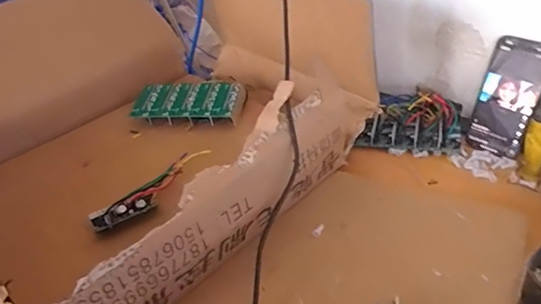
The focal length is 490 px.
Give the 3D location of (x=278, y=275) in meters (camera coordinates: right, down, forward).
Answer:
(0.009, 0.143, 0.568)

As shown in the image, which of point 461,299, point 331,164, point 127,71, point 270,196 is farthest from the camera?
point 127,71

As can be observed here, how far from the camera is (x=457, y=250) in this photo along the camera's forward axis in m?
0.56

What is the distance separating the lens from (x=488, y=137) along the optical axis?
72.8 cm

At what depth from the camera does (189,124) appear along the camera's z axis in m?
0.74

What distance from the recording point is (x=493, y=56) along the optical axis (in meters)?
0.72

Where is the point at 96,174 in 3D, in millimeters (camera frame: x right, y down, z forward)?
(-250, 33, 705)

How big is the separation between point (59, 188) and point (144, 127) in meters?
0.15

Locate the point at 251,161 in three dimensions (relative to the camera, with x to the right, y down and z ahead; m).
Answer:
(-0.020, 0.011, 0.541)

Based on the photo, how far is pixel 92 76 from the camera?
2.727ft

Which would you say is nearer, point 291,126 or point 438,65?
point 291,126

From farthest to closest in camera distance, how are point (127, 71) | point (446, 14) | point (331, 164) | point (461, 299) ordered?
point (127, 71) → point (446, 14) → point (331, 164) → point (461, 299)

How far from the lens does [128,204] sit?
22.80 inches

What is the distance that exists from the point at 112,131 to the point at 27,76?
0.17 metres

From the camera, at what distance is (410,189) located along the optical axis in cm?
67.0

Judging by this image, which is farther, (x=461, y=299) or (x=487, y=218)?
(x=487, y=218)

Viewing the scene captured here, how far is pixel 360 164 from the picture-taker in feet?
2.37

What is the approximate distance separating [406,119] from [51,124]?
54.2cm

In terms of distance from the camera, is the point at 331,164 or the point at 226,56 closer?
the point at 331,164

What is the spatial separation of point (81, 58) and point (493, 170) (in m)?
0.66

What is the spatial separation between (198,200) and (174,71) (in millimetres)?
459

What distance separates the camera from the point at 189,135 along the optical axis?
2.403 ft

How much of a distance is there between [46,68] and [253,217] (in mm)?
446
